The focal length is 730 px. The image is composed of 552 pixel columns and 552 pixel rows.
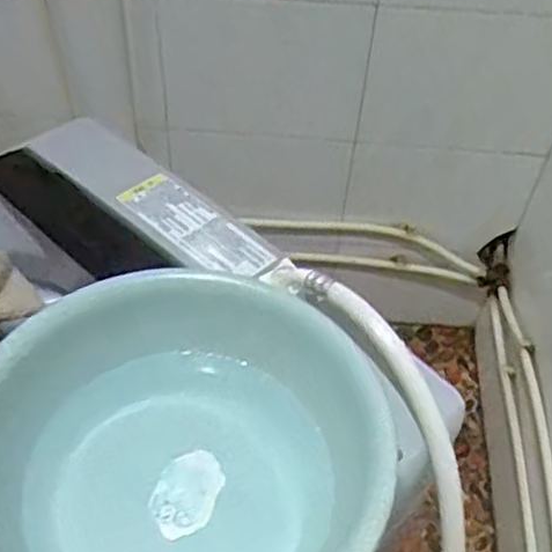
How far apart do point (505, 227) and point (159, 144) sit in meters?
0.642

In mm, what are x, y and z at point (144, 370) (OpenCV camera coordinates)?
(-94, 68, 510)

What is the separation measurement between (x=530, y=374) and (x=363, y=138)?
0.500m

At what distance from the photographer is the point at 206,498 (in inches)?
18.56

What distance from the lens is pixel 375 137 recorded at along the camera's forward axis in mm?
1238

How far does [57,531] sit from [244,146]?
3.018ft

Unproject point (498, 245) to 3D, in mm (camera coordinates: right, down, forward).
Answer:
(420, -54, 1412)

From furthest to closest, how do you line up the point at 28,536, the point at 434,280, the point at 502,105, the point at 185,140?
the point at 434,280
the point at 185,140
the point at 502,105
the point at 28,536

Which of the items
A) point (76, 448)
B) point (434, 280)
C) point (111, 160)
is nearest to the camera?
point (76, 448)

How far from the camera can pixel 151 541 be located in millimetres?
447

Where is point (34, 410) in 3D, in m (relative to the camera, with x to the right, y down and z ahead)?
(-0.156, 0.086, 0.457)

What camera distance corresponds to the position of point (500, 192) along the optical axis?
128.4 cm

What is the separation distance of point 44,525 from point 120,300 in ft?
0.499

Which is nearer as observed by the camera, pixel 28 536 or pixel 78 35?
pixel 28 536

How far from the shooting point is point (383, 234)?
1363 millimetres

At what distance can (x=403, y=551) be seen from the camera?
1.301 metres

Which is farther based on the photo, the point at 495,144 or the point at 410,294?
the point at 410,294

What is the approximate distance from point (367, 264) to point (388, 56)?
424mm

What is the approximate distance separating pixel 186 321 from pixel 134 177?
0.228 m

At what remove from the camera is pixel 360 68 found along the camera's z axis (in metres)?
1.176

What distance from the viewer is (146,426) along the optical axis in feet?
1.633

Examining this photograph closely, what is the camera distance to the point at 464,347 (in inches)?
62.10

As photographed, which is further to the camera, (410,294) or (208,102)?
(410,294)
